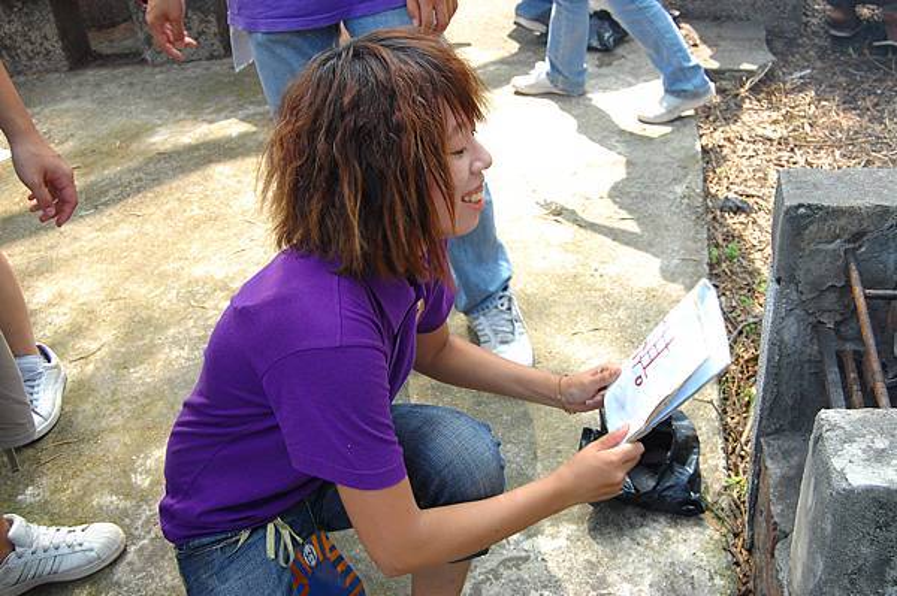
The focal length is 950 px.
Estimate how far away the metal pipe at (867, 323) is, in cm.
154.1
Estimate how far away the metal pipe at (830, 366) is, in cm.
171.4
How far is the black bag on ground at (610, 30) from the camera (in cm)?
467.2
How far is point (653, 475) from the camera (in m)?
2.13
